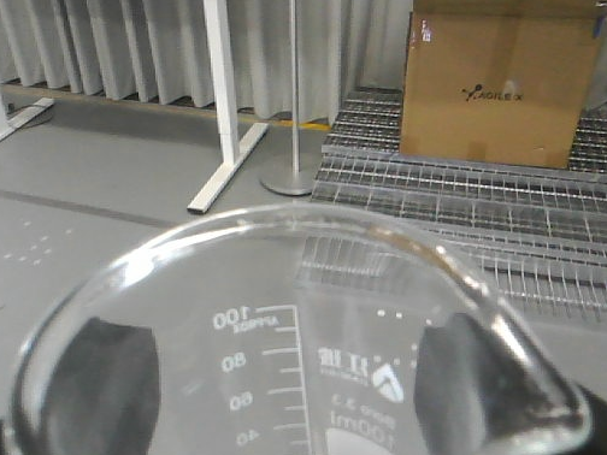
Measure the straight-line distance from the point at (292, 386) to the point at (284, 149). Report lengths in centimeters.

225 cm

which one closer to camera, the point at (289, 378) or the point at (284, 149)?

The point at (289, 378)

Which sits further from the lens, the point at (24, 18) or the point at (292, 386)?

The point at (24, 18)

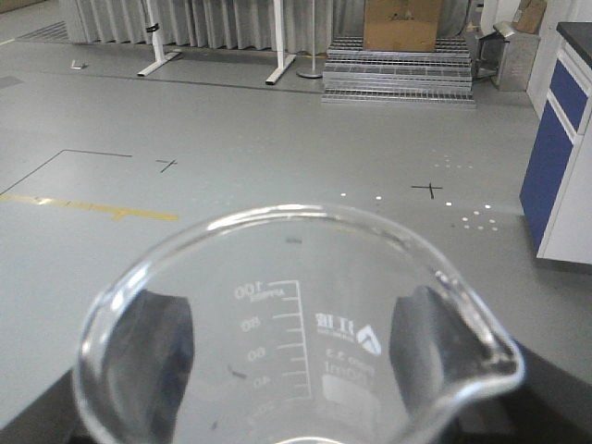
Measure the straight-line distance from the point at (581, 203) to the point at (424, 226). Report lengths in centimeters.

59 cm

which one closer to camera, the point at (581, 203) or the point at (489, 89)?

The point at (581, 203)

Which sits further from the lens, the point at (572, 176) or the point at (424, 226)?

The point at (424, 226)

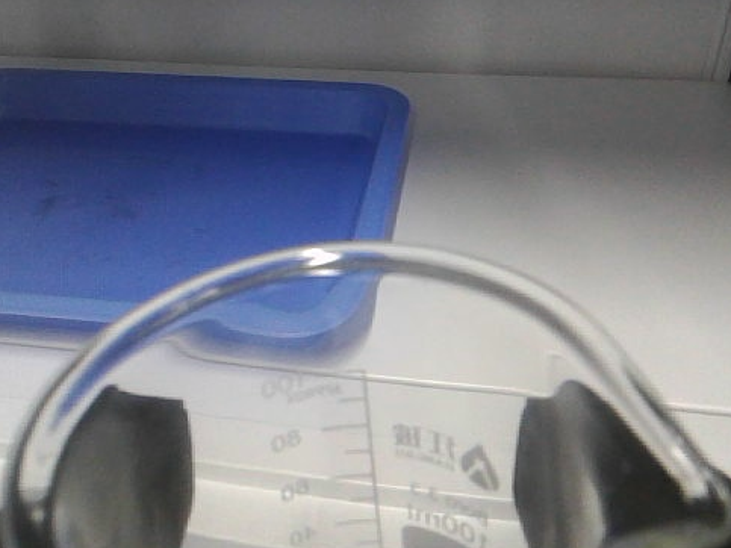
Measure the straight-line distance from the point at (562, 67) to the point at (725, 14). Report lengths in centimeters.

12 cm

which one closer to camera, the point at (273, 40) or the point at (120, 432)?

The point at (120, 432)

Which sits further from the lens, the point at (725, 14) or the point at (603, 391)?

The point at (725, 14)

